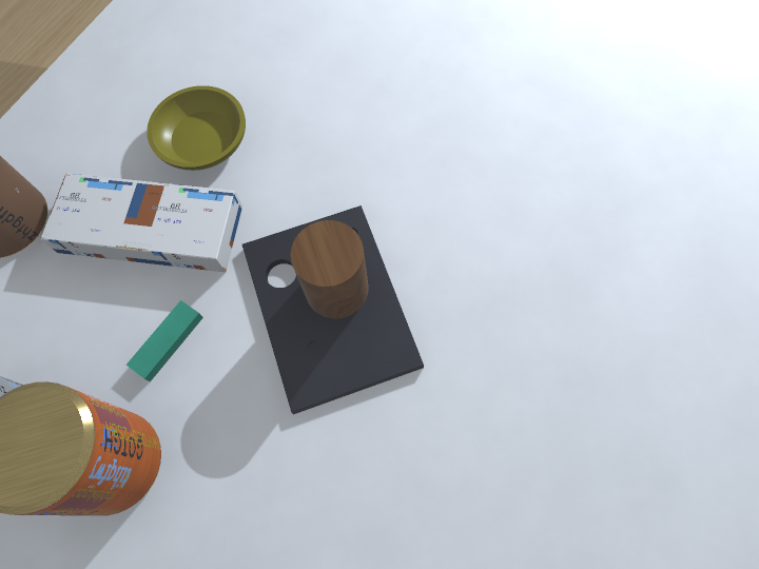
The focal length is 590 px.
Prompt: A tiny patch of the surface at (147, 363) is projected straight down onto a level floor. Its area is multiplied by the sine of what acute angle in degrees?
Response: 90

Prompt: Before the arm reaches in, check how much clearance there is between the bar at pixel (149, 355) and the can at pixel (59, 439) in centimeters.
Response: 2.6

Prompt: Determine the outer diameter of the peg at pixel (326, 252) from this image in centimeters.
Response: 5.1

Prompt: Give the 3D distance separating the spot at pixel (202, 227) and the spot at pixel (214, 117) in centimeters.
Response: 12.8

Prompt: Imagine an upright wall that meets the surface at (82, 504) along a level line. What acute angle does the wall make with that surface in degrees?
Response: 0

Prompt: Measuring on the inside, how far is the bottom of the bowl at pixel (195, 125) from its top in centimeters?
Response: 1.7

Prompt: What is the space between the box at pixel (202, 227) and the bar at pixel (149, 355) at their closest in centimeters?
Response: 3.2

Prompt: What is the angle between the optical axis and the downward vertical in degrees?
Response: 22

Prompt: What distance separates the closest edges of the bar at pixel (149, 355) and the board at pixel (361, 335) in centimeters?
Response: 4.7

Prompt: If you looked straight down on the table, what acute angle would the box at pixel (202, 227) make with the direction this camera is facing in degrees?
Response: 78

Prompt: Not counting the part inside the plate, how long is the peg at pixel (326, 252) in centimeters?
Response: 6.8

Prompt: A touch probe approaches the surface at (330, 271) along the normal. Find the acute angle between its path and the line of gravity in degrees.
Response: 0

